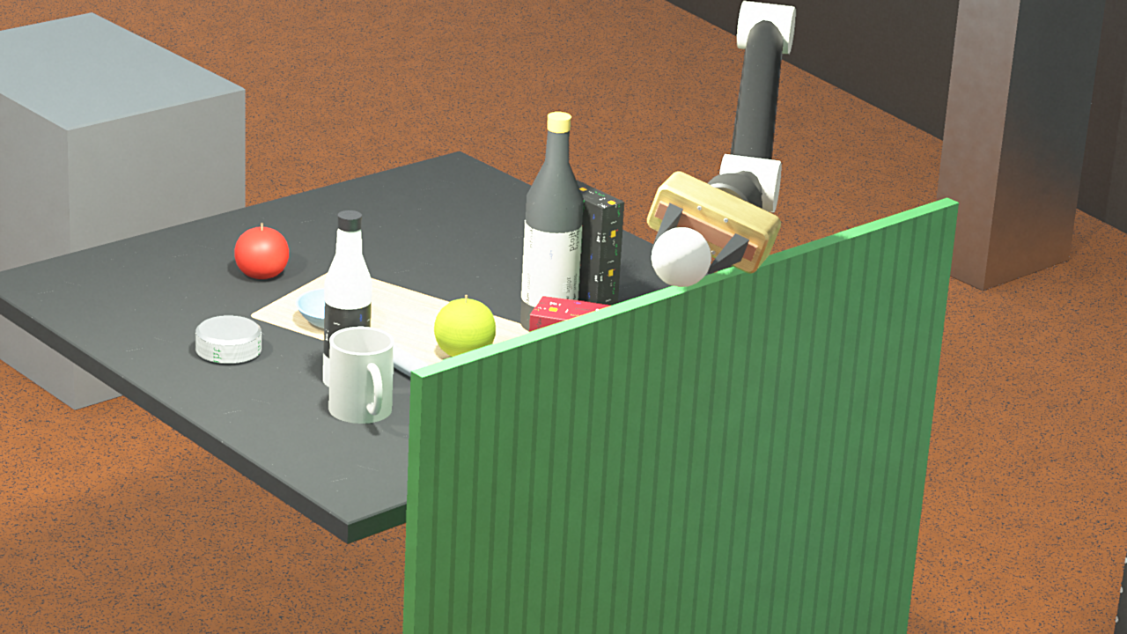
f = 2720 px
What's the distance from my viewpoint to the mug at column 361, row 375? 3.37 m
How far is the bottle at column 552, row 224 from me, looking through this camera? 3.59 m
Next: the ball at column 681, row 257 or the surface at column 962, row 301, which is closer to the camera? The ball at column 681, row 257
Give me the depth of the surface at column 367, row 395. 3.39 m
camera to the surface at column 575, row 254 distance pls 3.63 m
